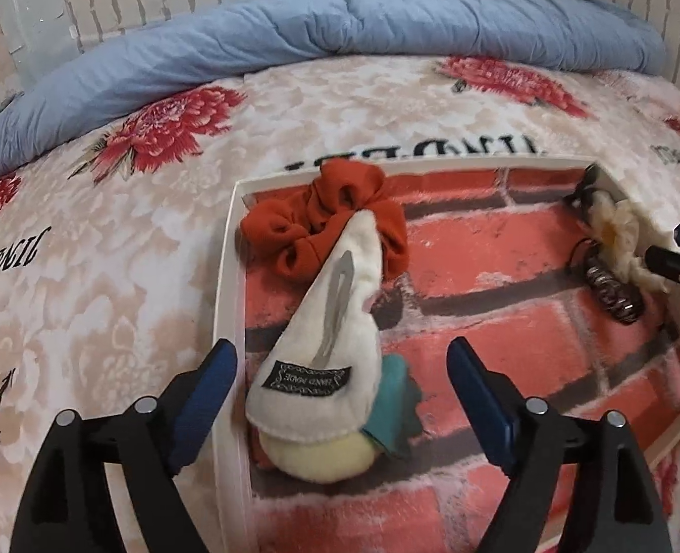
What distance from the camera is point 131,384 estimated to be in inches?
5.89

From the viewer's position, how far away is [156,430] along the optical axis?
6.5 cm

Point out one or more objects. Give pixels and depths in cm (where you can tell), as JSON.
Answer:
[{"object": "orange scrunchie", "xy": [330, 223], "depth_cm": 16.8}, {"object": "dark coil", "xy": [612, 289]}, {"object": "cream felt hair clip", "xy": [324, 339], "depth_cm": 13.1}, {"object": "shallow white box", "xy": [225, 263], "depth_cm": 16.1}]

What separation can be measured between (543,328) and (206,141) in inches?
14.56

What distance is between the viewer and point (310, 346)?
128 mm

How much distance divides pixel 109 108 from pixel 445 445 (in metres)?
0.680

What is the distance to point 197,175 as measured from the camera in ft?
0.886

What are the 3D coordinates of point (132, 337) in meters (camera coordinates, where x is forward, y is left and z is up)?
(0.168, 0.135, -0.041)

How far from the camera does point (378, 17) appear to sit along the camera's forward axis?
1.332ft

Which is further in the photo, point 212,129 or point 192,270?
point 212,129

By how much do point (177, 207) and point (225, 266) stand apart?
0.127 meters

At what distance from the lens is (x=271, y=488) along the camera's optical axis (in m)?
0.119

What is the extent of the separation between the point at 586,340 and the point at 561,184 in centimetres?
15.8

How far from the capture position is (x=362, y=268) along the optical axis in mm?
149

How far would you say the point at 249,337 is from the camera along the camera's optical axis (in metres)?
0.166

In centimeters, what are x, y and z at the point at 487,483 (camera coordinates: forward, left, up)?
(11.3, -7.1, -10.0)

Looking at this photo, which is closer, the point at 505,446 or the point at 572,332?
the point at 505,446

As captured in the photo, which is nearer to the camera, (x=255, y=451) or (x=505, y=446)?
(x=505, y=446)
